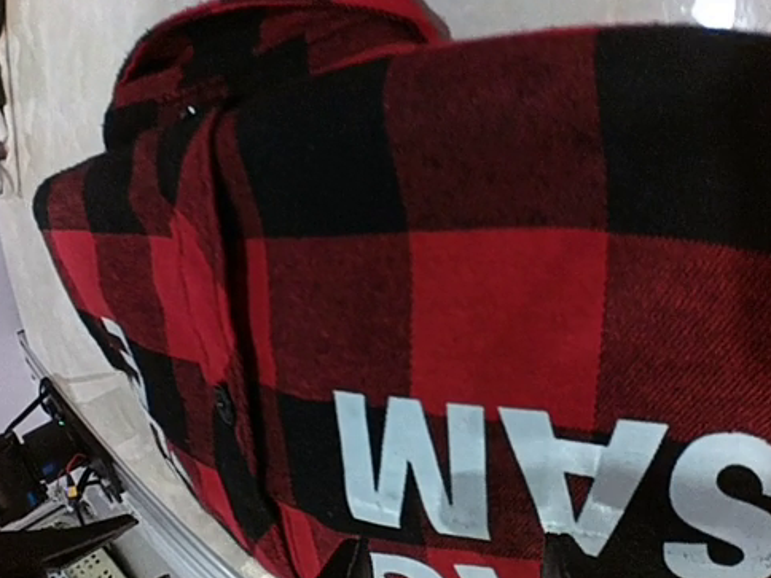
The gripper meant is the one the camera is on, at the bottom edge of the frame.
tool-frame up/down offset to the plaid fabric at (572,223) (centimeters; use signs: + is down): -5.7
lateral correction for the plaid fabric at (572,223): right
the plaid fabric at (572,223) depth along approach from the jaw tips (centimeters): 2.5
